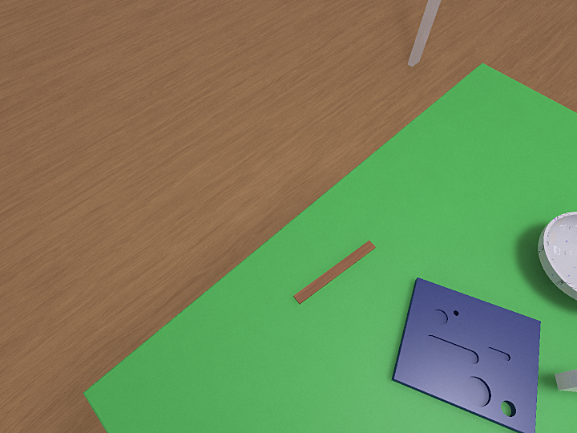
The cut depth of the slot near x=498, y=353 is 0.003 m.
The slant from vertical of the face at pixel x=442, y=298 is 90 degrees.
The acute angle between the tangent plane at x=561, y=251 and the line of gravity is 90 degrees.
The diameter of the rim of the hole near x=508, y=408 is 0.015 m.
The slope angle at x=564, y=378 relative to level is 90 degrees.
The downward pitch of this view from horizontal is 59 degrees.
